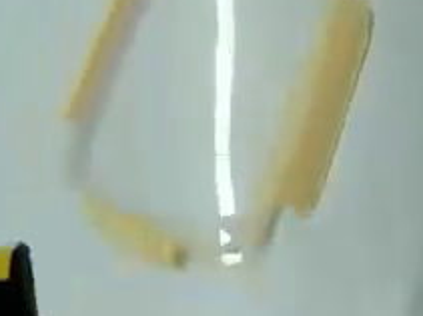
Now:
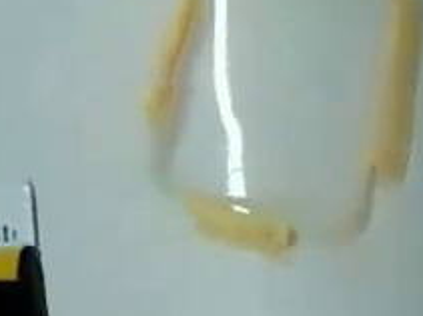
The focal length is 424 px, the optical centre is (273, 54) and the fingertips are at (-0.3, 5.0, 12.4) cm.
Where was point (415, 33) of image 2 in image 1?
[353, 45]
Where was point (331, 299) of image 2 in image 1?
out of view
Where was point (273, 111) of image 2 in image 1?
[185, 120]
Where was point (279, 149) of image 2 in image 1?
[187, 161]
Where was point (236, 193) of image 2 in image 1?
[138, 204]
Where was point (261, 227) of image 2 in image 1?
[158, 241]
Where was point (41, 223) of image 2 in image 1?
out of view
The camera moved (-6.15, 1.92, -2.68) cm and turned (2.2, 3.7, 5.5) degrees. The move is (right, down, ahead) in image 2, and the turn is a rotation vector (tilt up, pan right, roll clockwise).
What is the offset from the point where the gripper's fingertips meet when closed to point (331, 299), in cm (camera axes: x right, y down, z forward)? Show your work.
Match in image 1: out of view, so can't triangulate
Depth by eye ≈ 21.2 cm
Right of the camera ≈ 3.4 cm
Down from the camera ≈ 14.1 cm
Offset = (right, down, depth) − fingertips = (3.4, 14.1, 21.2) − (-0.3, 5.0, 12.4) = (3.7, 9.1, 8.8) cm
If I closed now, would that point be between the fingertips? no
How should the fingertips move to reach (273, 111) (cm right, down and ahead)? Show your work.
Match in image 1: (185, 120)
Lens distortion: small
Without the rotation = (185, 120) rotated by (-2.2, -3.7, -5.5) degrees = (163, 148)
Disparity in x = 163 − 273 = -110 px
Pixels from centre = 163 − 273 = -110 px
Depth = (focal length × move right − pixels from centre × move ahead) ÷ disparity = (424 × (-6.15) − (-110) × (-2.68)) ÷ (-110) = (-2607.6 − 294.8) ÷ (-110) = -2902.4 ÷ (-110) = 26.4 cm
Right of the camera = (x − centre x) × depth ÷ focal length = (273 − 273) × 26.4 ÷ 424 = 0.0 cm
Down from the camera = (y − centre y) × depth ÷ focal length = (111 − 54) × 26.4 ÷ 424 = 3.5 cm
Offset = (right, down, depth) − fingertips = (0.0, 3.5, 26.4) − (-0.3, 5.0, 12.4) = (0.3, -1.5, 14.0) cm
If I closed now, would that point be between the fingertips? no
